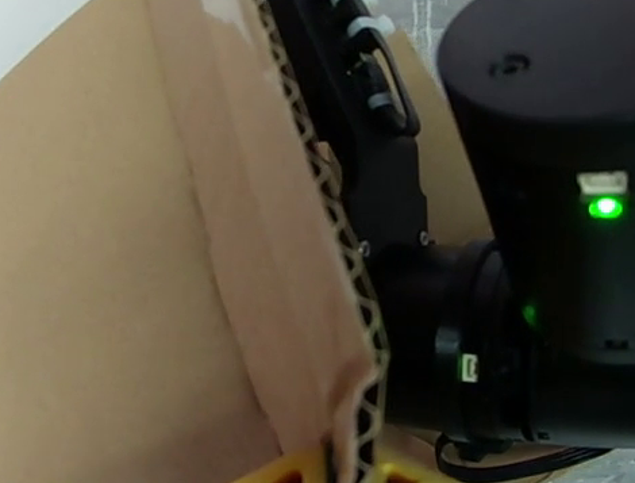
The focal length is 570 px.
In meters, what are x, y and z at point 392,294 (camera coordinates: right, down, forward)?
(0.019, 0.014, 0.146)

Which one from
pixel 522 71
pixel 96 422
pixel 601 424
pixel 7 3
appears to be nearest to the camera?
pixel 522 71

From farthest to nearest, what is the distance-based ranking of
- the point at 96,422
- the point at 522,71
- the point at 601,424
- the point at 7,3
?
the point at 7,3
the point at 96,422
the point at 601,424
the point at 522,71

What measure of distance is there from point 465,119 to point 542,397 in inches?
3.04

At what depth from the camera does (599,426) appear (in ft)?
0.393

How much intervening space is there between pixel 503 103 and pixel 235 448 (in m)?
0.094

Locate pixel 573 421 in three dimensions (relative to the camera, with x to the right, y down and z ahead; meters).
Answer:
(0.061, 0.045, 0.123)

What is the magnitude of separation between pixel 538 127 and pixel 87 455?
13.8 centimetres

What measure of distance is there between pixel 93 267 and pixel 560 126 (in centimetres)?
12.8

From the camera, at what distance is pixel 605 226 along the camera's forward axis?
77 millimetres

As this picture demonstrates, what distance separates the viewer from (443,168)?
0.198m

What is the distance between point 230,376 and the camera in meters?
0.128

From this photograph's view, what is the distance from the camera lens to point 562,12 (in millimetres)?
84

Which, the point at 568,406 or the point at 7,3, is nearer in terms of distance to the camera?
the point at 568,406

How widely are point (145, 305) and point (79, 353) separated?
0.092 ft

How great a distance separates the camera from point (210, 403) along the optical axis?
12.9 centimetres

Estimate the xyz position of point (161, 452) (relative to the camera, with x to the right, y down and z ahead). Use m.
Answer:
(-0.039, 0.053, 0.131)

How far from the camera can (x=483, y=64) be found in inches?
3.26

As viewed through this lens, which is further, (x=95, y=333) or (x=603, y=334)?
(x=95, y=333)

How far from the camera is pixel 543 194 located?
7.9 centimetres

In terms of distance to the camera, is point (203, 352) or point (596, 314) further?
point (203, 352)

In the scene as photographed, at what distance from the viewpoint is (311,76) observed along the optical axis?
15.6cm

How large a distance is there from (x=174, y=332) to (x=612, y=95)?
110mm
